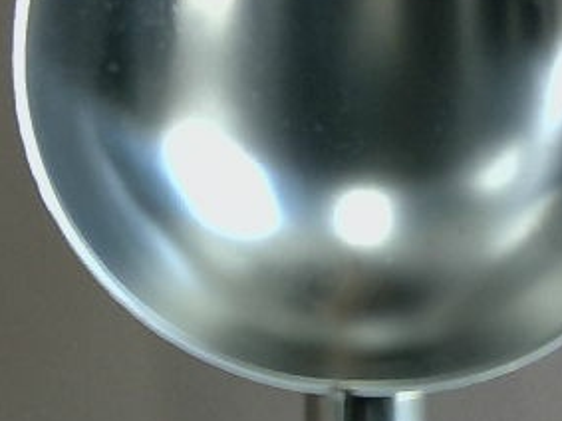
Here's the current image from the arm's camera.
Which of the point at 161,362 and the point at 382,130 is at the greater distance from the camera?
point at 161,362
Let me know the depth of the point at 253,26. [inches]
5.7
So how far away from us is the point at 352,28 in this picture? [inches]
5.7
What's the range from the camera to the point at 396,64? [inches]
5.7
Find the distance between the point at 42,143 and the camera. [inches]
5.3
Estimate how far from the lens the point at 201,302 is. [inches]
5.3
Not the pixel distance, the real one: how far is the point at 42,143 from the point at 201,302? [inches]
1.3
